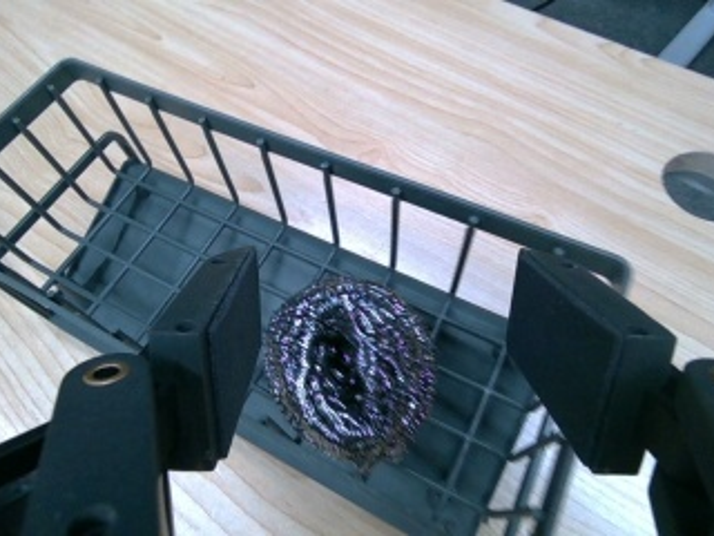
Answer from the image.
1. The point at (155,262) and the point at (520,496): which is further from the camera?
point at (155,262)
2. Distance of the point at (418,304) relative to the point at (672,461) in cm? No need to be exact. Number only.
14
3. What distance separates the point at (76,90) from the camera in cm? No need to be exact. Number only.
34
